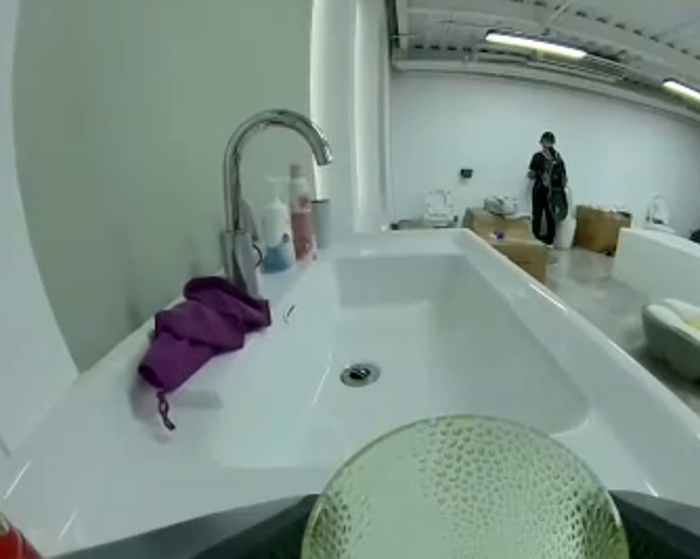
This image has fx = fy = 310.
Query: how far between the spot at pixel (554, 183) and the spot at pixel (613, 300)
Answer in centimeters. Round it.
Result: 217
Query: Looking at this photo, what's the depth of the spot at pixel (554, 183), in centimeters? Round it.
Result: 364
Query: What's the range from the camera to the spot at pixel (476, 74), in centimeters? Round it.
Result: 402
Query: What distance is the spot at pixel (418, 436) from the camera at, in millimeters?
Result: 87
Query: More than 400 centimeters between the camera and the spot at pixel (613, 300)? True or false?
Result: False.
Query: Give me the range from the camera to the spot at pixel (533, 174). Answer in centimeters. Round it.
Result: 396
